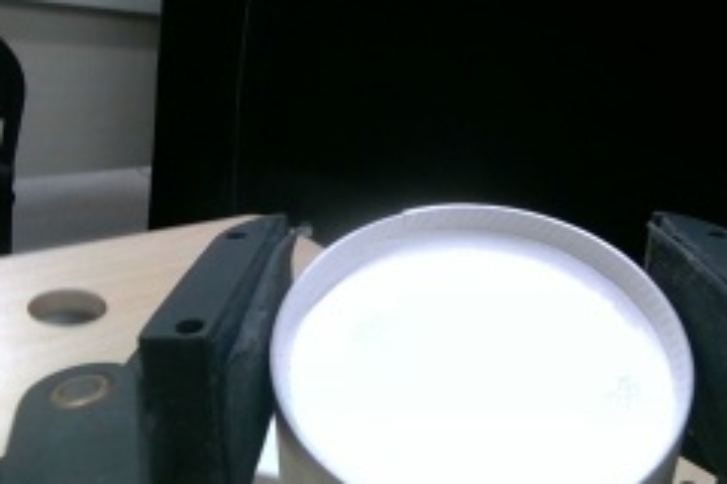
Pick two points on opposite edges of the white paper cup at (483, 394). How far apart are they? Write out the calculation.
True size ≈ 4.9 cm
Endpoints: (277, 394), (689, 394)
Size in pixels = 689 - 277 = 412 px
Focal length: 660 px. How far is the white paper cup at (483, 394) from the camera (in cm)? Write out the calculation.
Depth = focal length × true size / size in pixels = 660 × 4.9 / 412 = 7.8 cm
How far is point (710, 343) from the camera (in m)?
0.085
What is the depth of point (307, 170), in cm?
149.6
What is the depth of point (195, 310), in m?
0.074
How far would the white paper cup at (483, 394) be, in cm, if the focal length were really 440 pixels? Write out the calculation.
Depth = focal length × true size / size in pixels = 440 × 4.9 / 412 = 5.2 cm
